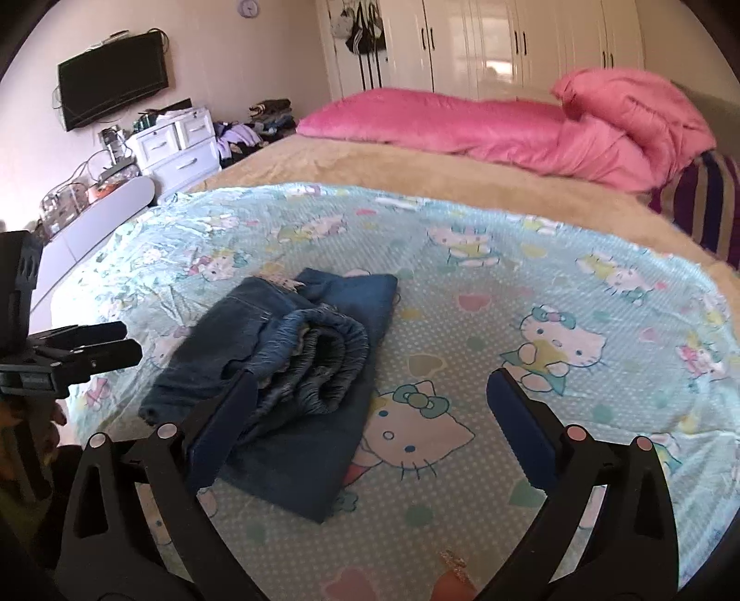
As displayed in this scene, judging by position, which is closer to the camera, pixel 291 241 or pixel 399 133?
pixel 291 241

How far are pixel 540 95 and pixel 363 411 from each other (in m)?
2.860

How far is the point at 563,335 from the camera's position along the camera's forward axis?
0.223 meters

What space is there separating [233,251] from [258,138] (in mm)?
1695

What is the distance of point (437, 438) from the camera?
0.569ft

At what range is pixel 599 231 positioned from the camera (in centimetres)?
35.4

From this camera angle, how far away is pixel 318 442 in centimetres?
17.3

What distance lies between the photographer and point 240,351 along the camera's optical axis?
0.721 ft

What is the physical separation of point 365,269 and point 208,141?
1733 millimetres

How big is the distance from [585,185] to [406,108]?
651 mm

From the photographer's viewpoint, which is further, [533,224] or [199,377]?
[533,224]

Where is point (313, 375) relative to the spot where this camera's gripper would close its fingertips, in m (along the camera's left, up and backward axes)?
(0.041, -0.020, -0.062)

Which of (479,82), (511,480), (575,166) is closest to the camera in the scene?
(511,480)

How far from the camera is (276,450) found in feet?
0.553

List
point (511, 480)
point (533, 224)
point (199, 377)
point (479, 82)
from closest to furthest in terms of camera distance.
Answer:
point (511, 480)
point (199, 377)
point (533, 224)
point (479, 82)

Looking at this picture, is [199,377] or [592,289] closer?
[199,377]

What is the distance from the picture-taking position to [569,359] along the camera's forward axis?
0.668ft

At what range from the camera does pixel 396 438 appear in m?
0.177

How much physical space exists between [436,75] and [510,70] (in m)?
0.690

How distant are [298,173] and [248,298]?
53.9 centimetres

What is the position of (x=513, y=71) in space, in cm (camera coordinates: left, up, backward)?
(-125.3, 197.2, -168.9)

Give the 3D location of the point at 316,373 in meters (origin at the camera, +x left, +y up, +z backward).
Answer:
(0.039, -0.055, -0.194)

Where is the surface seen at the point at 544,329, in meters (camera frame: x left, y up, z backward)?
(-0.165, -0.033, -0.233)

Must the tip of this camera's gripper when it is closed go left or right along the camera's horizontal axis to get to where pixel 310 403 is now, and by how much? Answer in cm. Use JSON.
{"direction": "left", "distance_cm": 4.1}

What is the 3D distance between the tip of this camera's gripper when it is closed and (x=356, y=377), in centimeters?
8.8

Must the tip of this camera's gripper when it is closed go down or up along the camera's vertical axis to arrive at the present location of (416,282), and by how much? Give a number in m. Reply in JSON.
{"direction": "up", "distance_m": 0.050}

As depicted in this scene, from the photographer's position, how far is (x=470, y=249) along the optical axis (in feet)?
1.123
